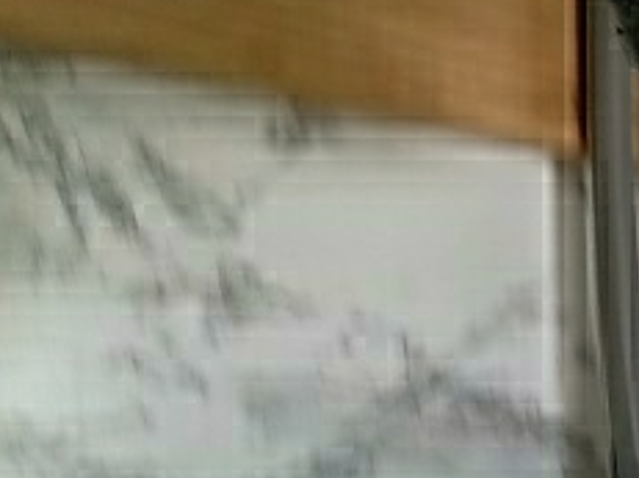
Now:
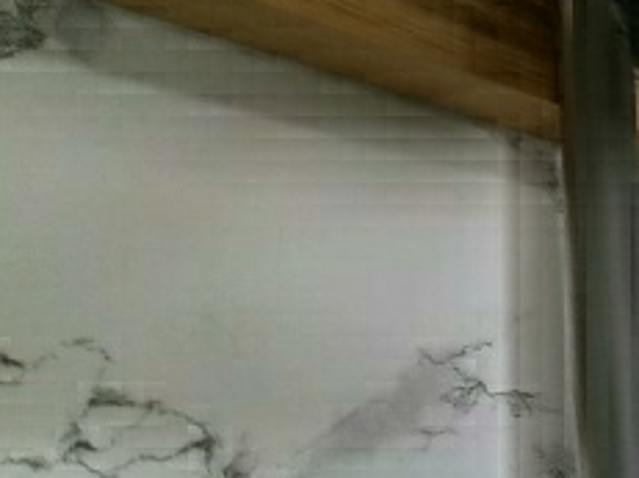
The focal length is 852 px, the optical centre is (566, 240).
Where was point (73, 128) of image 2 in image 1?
[332, 174]
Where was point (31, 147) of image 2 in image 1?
[315, 186]
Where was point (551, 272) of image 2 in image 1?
[579, 238]
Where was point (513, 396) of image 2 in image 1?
[557, 312]
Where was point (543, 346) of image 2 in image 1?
[574, 283]
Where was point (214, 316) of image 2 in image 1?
[403, 271]
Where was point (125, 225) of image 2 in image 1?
[360, 224]
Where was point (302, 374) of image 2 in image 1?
[447, 302]
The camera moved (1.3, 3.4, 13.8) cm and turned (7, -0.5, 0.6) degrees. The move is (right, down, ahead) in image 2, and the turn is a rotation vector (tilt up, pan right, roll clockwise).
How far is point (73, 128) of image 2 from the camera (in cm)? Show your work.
In image 1: (332, 174)
Lens distortion: small
With the camera's turn undone = (332, 174) rotated by (-7, 0.5, -0.6) degrees = (340, 281)
Shift in x = 340 - 73 = 267 px
Pixels from centre = 340 - 566 = -226 px
Depth = (focal length * move right - pixels from centre * move ahead) / shift = (852 * 1.3 - (-226) * 13.8) / 267 = (1107.6 - (-3118.8)) / 267 = 4226.4 / 267 = 15.8 cm
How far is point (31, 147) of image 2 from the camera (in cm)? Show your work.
In image 1: (315, 186)
Lens distortion: small
With the camera's turn undone = (315, 186) rotated by (-7, 0.5, -0.6) degrees = (323, 293)
Shift in x = 323 - 31 = 292 px
Pixels from centre = 323 - 566 = -243 px
Depth = (focal length * move right - pixels from centre * move ahead) / shift = (852 * 1.3 - (-243) * 13.8) / 292 = (1107.6 - (-3353.4)) / 292 = 4461 / 292 = 15.3 cm
